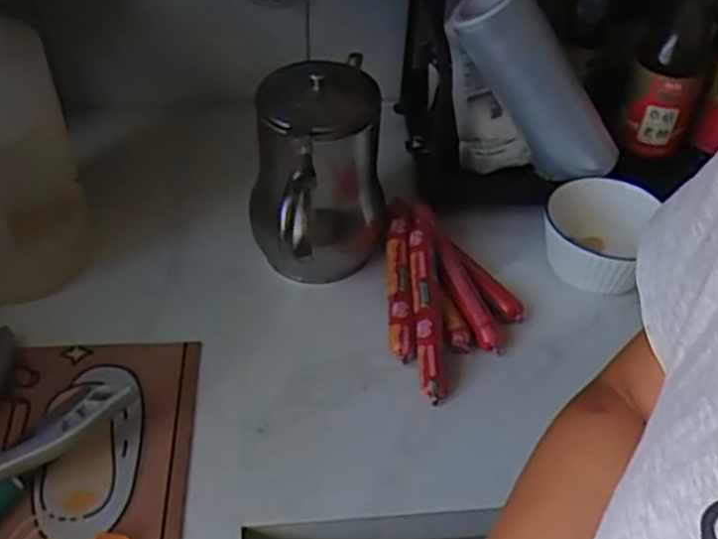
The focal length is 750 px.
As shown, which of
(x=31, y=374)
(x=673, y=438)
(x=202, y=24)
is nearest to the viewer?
(x=673, y=438)

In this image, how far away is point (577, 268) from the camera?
0.664 meters

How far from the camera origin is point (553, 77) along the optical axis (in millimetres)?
653

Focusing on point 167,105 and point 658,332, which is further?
point 167,105

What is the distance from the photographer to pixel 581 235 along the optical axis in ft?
2.319

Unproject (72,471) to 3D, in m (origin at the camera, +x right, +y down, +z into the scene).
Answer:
(-0.199, 0.140, 0.522)

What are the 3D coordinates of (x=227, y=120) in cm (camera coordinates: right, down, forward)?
(-14.9, -16.9, 85.2)

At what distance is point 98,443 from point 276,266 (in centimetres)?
21.7

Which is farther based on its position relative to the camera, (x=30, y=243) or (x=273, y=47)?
(x=273, y=47)

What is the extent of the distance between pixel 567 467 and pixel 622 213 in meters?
0.413

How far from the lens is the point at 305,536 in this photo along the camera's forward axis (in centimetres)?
52.2

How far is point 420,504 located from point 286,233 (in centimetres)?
22.3

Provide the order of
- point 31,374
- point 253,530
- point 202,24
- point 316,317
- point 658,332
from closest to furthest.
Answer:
point 658,332 < point 253,530 < point 31,374 < point 316,317 < point 202,24

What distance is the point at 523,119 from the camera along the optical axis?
70.1 centimetres

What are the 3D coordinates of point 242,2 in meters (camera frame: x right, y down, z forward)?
(-0.114, -0.260, 0.732)

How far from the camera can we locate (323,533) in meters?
0.521

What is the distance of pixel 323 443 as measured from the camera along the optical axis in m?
0.553

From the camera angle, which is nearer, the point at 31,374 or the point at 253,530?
the point at 253,530

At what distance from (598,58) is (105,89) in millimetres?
571

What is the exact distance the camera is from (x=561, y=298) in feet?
2.208

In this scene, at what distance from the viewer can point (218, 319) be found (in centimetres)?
63.6

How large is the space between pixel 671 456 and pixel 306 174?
42.3 centimetres

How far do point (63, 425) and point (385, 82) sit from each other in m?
0.718
